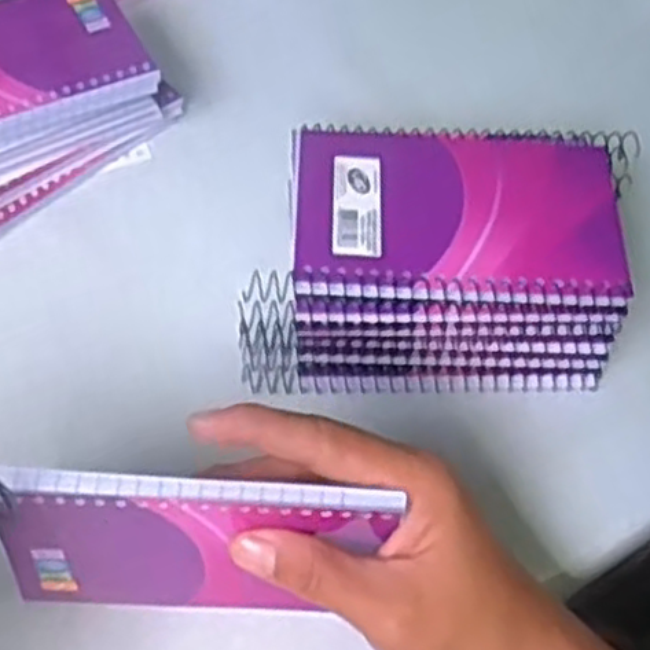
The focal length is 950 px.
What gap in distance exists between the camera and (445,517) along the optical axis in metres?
0.302

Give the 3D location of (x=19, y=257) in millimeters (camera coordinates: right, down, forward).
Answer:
(-139, -31, 431)

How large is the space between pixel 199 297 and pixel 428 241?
0.112 m

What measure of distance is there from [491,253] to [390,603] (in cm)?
14.2

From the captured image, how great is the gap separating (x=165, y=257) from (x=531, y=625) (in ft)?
0.750

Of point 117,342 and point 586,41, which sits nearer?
point 117,342

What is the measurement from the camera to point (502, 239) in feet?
1.219

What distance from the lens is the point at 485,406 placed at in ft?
1.319

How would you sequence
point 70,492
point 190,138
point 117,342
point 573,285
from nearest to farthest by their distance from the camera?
point 70,492 → point 573,285 → point 117,342 → point 190,138

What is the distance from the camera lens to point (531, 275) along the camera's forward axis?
36.3cm

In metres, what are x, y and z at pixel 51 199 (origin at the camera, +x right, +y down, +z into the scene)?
(-0.130, -0.060, 0.450)

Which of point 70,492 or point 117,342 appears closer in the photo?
point 70,492

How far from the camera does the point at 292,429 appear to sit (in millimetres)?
297

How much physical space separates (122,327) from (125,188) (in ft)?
0.264

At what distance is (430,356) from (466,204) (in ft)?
0.216

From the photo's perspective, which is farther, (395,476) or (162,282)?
(162,282)

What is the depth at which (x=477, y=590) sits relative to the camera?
0.301m

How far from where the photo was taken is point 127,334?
1.353ft

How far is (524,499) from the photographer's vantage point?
1.262 feet

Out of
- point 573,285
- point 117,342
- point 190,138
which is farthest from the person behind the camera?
point 190,138

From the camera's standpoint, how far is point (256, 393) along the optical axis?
0.398m

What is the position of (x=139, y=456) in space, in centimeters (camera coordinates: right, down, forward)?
(-7.4, 5.3, 38.1)

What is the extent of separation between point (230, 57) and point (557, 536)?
29.9 centimetres
